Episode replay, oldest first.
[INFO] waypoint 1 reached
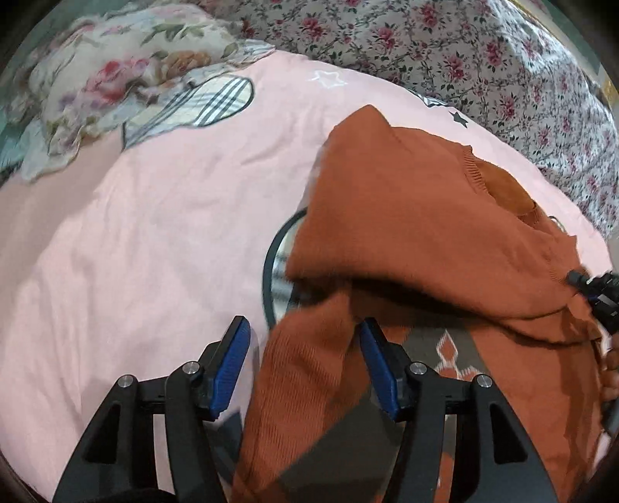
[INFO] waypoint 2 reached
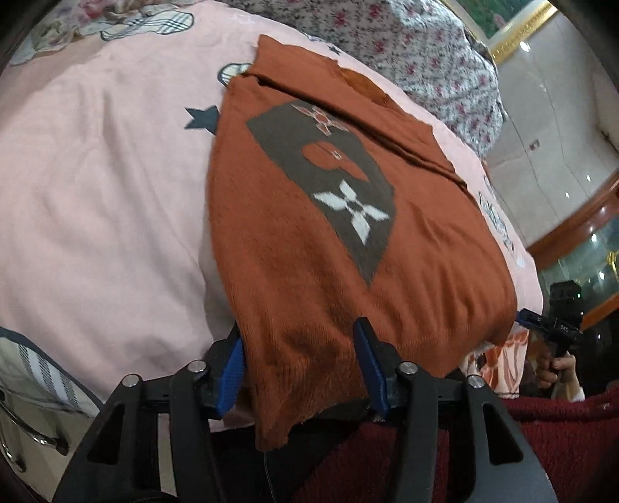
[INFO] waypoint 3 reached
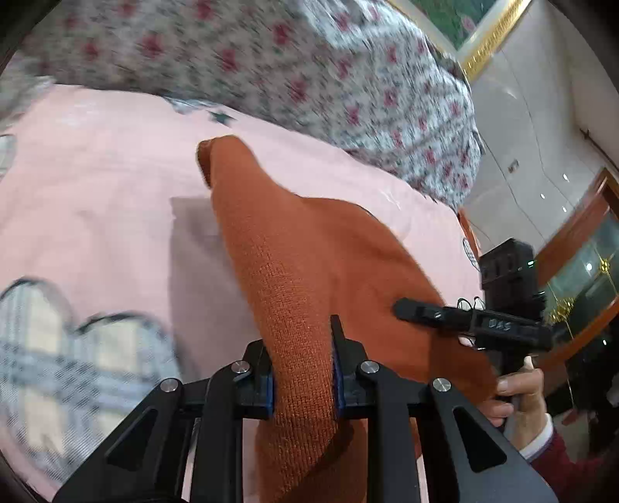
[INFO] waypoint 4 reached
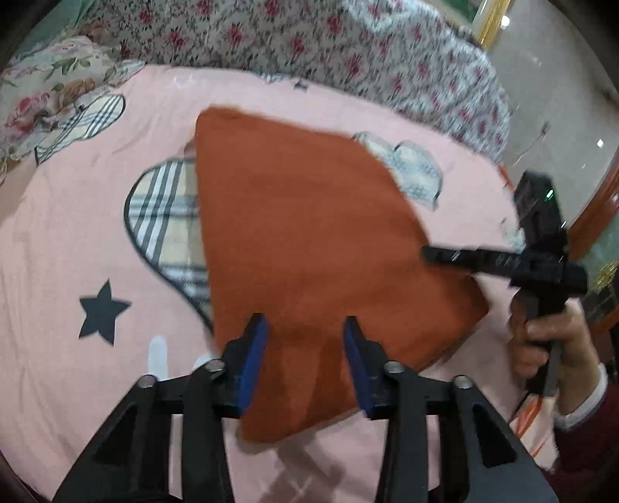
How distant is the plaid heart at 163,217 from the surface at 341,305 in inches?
6.4 inches.

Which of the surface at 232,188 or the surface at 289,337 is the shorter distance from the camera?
The surface at 289,337.

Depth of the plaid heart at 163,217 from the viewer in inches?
7.0 inches.

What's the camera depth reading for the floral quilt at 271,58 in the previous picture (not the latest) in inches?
11.4 inches.

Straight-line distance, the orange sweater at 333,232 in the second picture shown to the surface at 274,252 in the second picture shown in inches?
1.7 inches.

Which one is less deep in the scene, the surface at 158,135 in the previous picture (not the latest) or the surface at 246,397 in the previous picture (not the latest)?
The surface at 246,397 in the previous picture (not the latest).

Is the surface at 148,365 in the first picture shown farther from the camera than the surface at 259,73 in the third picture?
No.

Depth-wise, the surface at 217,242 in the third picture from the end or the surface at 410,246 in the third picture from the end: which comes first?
The surface at 217,242 in the third picture from the end.

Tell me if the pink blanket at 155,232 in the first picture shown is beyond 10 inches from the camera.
No.

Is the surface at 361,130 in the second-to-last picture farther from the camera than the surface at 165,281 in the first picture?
Yes.

